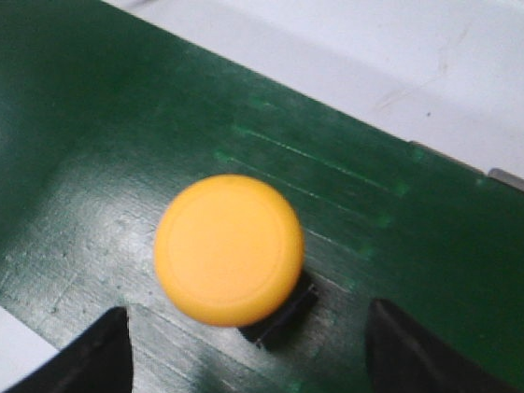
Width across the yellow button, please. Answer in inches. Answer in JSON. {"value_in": 1.6}
